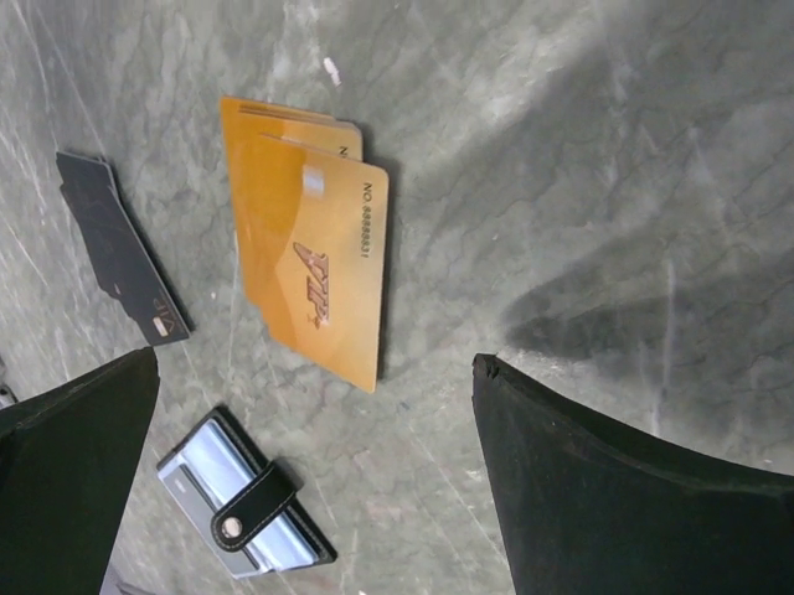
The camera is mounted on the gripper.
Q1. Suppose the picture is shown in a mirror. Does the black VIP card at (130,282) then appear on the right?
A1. yes

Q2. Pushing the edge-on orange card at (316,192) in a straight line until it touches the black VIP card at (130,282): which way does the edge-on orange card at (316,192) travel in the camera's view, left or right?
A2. left

